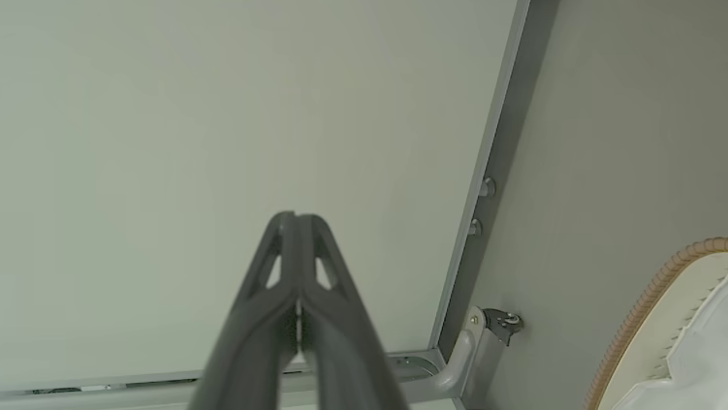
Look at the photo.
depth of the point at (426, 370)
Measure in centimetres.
It's roughly 112.7 centimetres from the lens.
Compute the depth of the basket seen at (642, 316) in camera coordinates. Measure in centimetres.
That's 46.9 centimetres.
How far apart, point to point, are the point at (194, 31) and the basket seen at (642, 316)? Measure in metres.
Just about 0.628 metres.
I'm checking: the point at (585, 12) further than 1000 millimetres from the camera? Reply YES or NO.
NO
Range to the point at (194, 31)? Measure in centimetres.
Close to 65.3 centimetres.
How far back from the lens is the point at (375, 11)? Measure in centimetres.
I'd estimate 70.8 centimetres.
